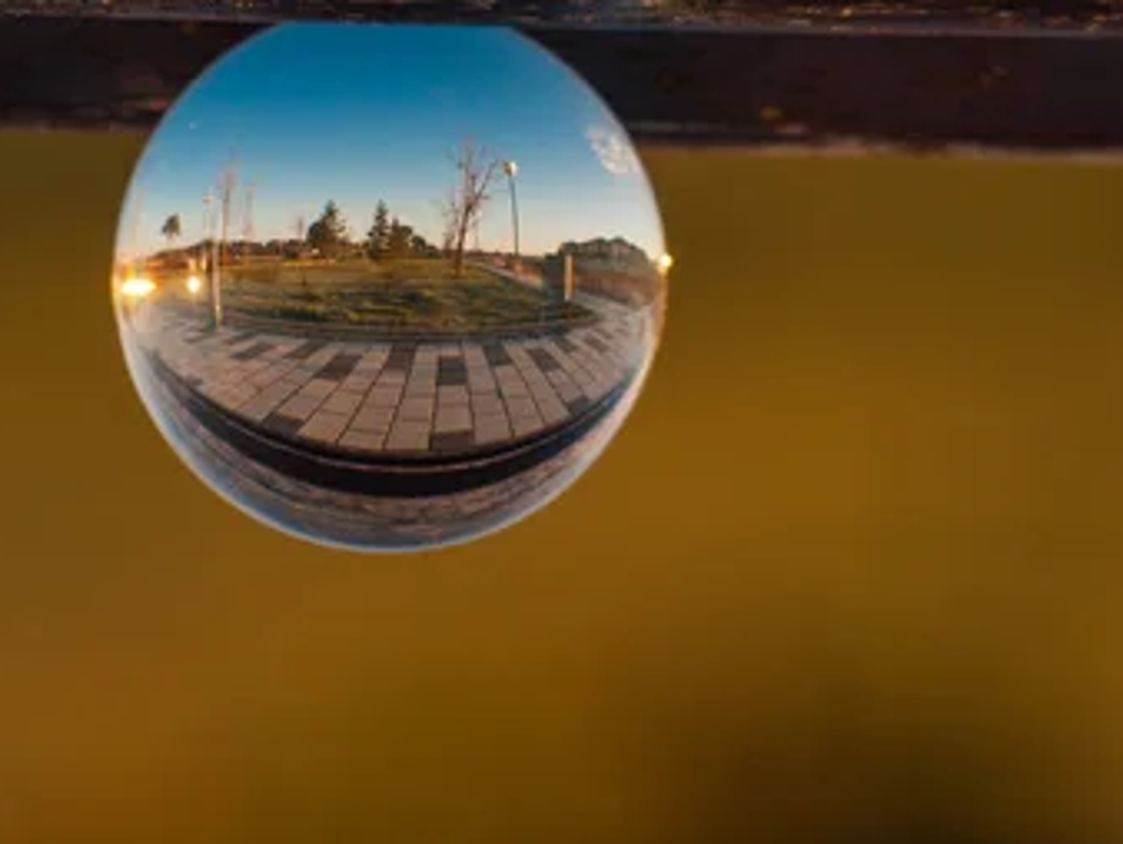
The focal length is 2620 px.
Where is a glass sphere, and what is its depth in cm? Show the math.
Pixel: (387, 277)
Opposite edges: (114, 284), (666, 270)
Apparent span = √((666 − 114)² + (284 − 270)²) = 552 px
Real span ≈ 8.0 cm
Depth = focal length × real span ÷ apparent span = 2620 × 8.0 ÷ 552 = 38.0 cm
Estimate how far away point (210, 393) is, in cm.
38.8
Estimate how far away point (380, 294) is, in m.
0.373
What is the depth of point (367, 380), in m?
0.378
